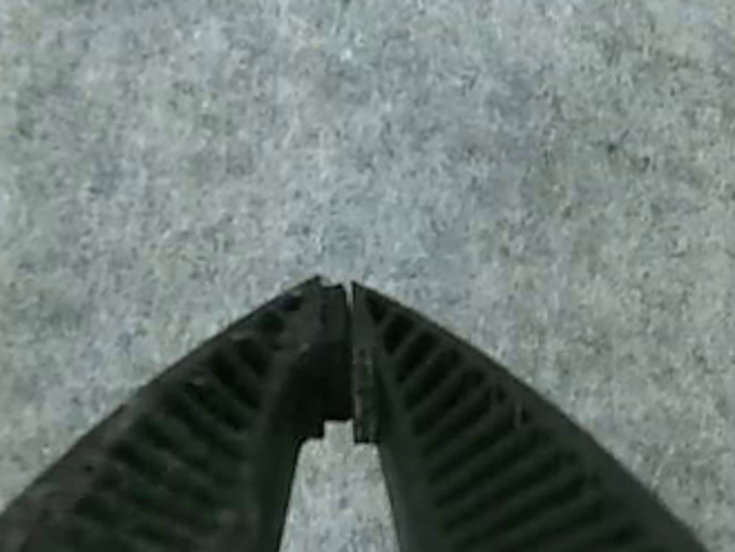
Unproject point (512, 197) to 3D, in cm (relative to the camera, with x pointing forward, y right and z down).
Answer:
(17.5, 2.5, -1.4)

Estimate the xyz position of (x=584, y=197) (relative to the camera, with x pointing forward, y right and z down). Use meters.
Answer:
(0.177, 0.038, -0.014)

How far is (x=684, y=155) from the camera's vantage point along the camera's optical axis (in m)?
0.180

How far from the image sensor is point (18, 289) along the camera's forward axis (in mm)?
160

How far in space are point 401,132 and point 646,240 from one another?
0.160 feet

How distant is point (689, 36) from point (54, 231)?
0.115 meters

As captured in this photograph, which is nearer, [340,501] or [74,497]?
[74,497]

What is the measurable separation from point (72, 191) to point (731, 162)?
11.5 cm

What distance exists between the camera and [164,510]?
0.096 meters

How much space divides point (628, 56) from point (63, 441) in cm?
11.5

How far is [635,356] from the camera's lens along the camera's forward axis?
0.589 feet

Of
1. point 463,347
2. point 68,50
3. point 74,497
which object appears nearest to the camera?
point 74,497

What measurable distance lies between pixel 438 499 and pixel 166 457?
0.027 meters

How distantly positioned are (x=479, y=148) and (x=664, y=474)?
6.6cm

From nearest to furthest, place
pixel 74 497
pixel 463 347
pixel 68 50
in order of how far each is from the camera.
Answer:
pixel 74 497 → pixel 463 347 → pixel 68 50

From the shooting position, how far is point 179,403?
0.108m

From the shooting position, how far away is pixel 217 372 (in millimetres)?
116

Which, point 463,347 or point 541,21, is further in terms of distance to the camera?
point 541,21

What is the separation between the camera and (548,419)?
10.6 centimetres

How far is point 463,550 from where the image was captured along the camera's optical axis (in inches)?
3.60

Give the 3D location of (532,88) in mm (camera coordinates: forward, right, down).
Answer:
(175, 29, -33)

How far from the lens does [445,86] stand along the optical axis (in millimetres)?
172

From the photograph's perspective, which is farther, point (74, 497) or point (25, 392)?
point (25, 392)
